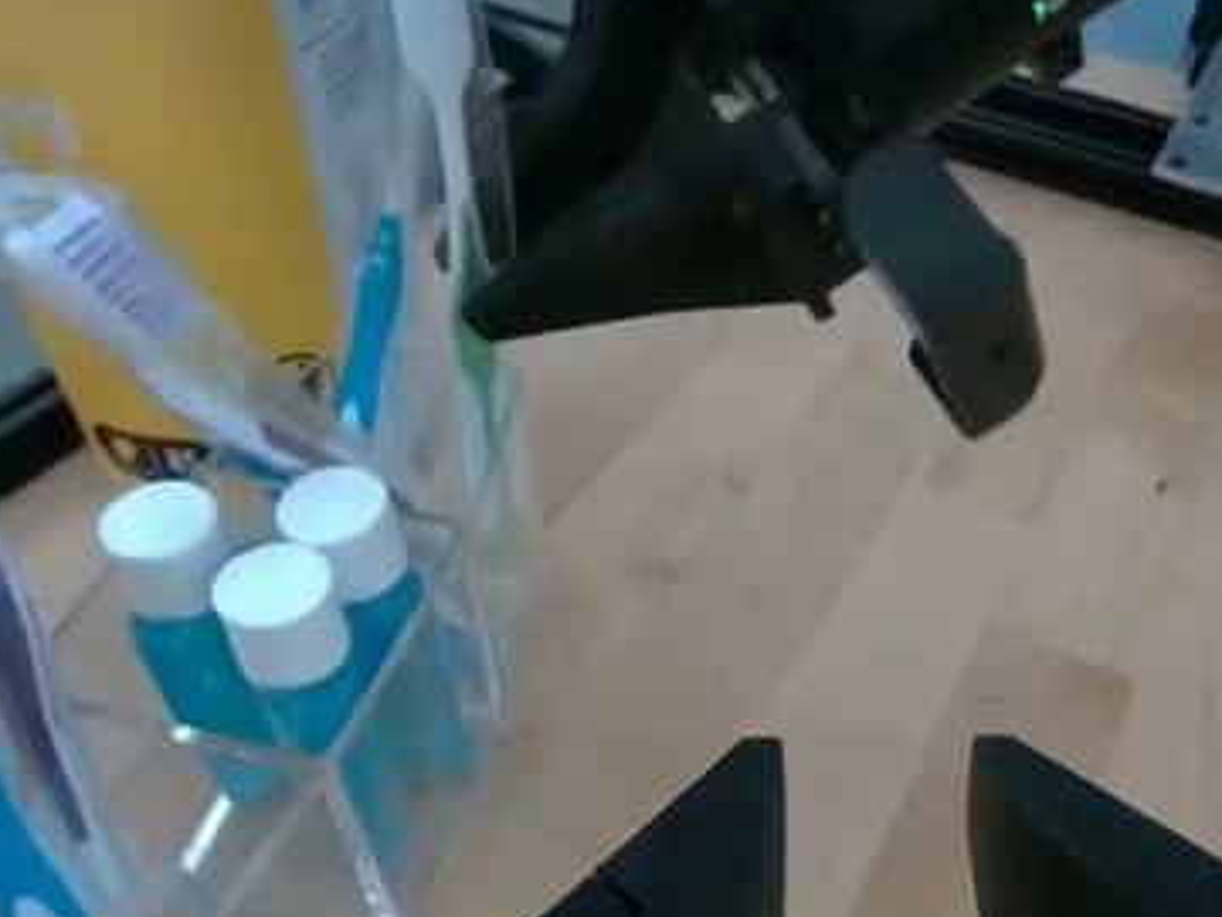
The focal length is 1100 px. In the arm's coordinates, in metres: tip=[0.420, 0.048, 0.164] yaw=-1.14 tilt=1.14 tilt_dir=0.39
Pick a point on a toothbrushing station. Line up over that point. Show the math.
Toothbrushing station: pixel (188, 606)
Spot straight below the gripper: below the picture
Gap right in the picture: about -0.122 m
Gap up in the picture: about 0.091 m
Picture right, in the arm's axes = (cos(yaw), sin(yaw)) = (cos(-1.14), sin(-1.14)) = (0.418, -0.909)
Picture up, in the arm's axes = (-sin(yaw), cos(yaw)) = (0.909, 0.418)
Move = gap right * picture right + gap up * picture up = -0.122 * (0.418, -0.909) + 0.091 * (0.909, 0.418) = (0.032, 0.149) m
Target = tip + move = (0.420, 0.048) + (0.032, 0.149) = (0.452, 0.197) m
Length of the move = sqrt(0.032^2 + 0.149^2) = 0.152 m
Lined up before moving (within 0.02 m)? 0.152 >= 0.02, so no
